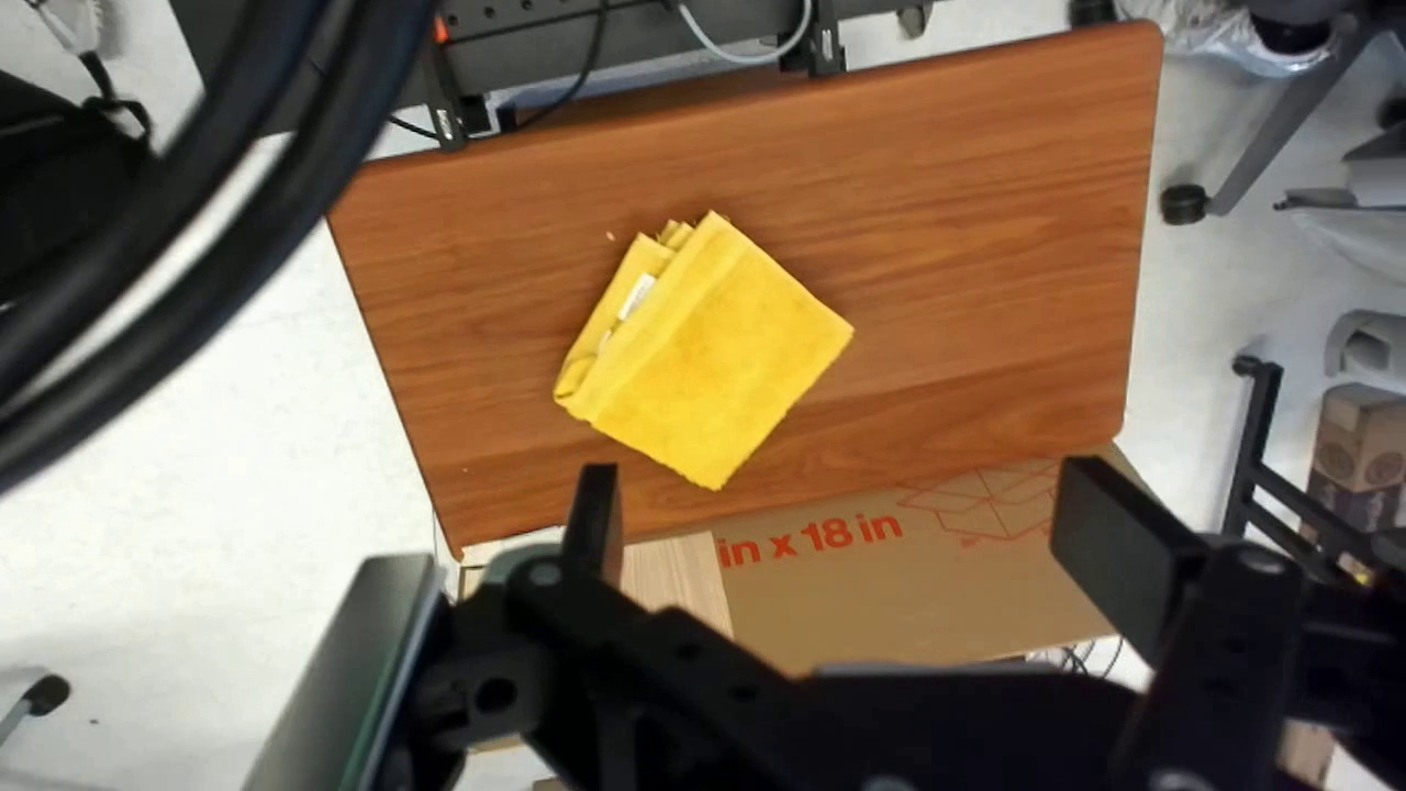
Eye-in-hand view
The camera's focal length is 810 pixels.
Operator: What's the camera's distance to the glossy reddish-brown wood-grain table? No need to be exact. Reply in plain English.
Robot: It's about 0.59 m away.
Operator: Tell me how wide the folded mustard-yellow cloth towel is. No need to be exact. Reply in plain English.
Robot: I'd estimate 0.18 m.
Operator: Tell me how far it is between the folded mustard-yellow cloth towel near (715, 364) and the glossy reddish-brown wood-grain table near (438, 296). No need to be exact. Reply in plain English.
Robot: That's roughly 0.21 m.
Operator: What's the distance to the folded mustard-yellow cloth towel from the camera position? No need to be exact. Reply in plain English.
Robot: 0.63 m from the camera.
